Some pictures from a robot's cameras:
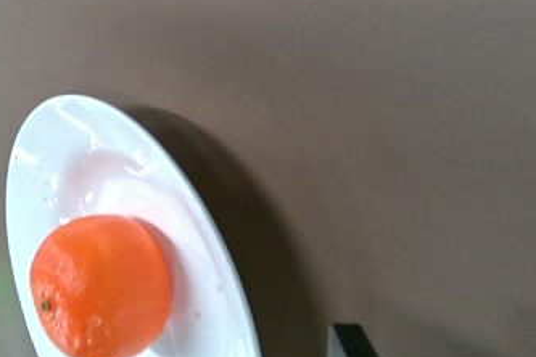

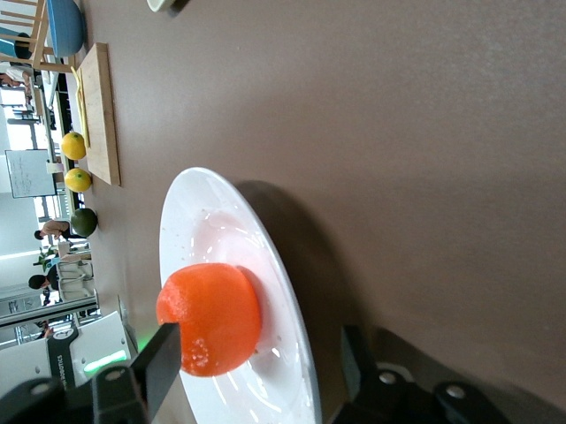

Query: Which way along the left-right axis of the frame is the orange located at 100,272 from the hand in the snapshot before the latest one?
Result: left
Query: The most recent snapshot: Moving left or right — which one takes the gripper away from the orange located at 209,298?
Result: right
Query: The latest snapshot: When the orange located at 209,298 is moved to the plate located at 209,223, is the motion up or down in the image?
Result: up
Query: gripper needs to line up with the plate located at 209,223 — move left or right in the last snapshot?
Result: left
